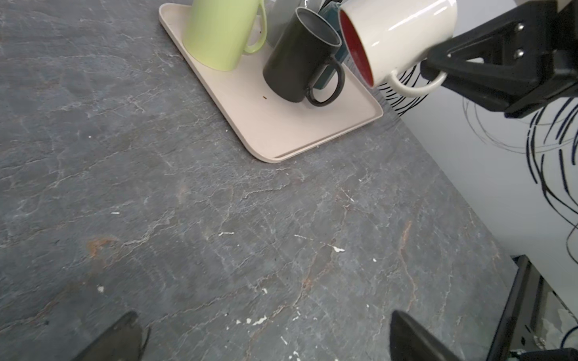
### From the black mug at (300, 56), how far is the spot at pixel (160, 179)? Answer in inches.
9.7 inches or so.

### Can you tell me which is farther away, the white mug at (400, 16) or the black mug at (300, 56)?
Looks like the black mug.

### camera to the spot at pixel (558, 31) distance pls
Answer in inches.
It's 8.7 inches away.

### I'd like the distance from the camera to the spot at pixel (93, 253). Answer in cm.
The depth is 17.8 centimetres.

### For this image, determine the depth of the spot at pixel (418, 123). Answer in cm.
Approximately 67.0 centimetres.

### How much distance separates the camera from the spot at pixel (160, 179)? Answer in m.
Somewhere near 0.232 metres.

